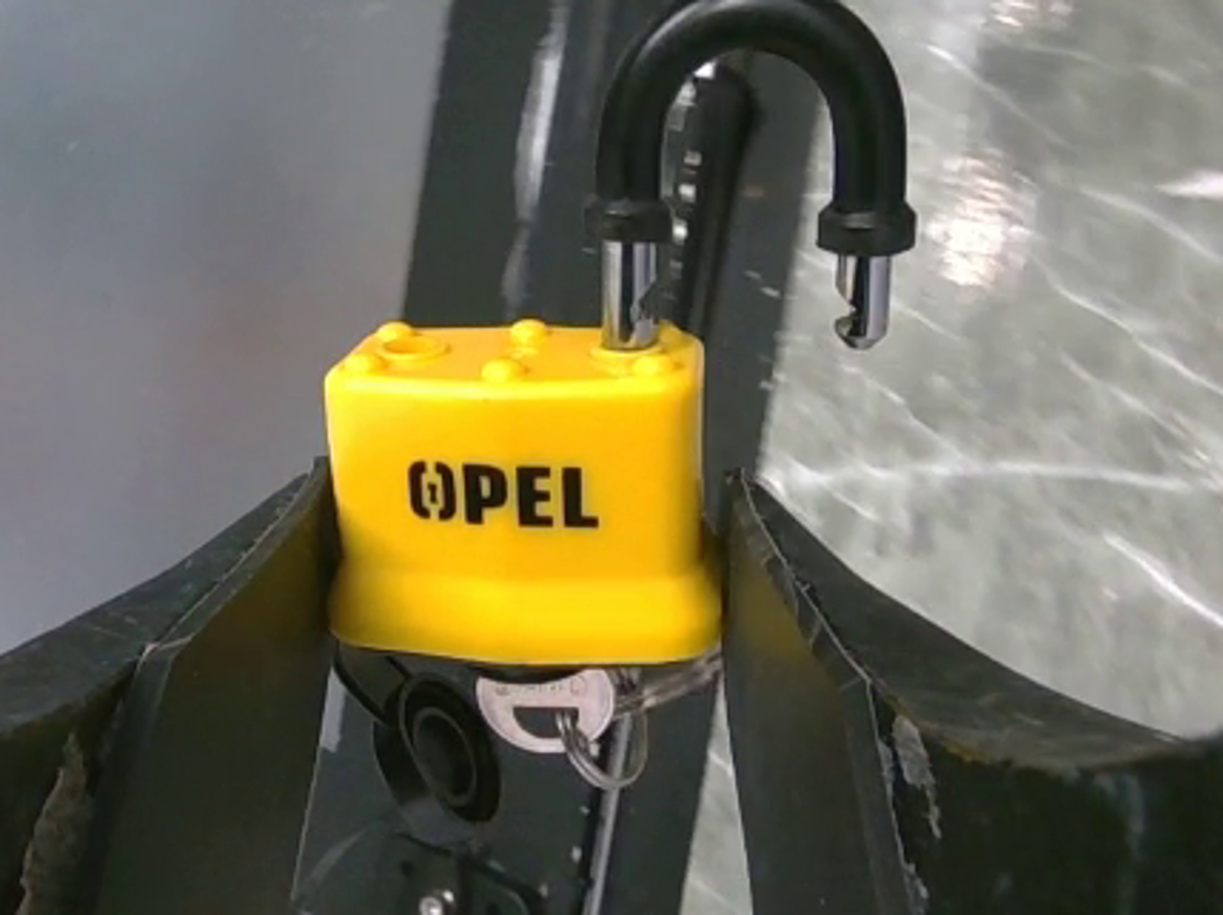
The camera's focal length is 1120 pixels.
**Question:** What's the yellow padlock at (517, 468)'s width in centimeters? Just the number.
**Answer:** 4.2

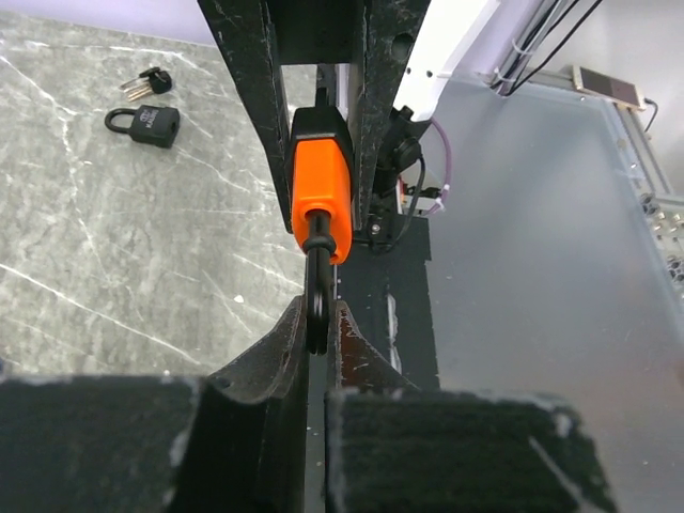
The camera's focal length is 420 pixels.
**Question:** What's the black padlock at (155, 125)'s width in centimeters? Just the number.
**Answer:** 5.1

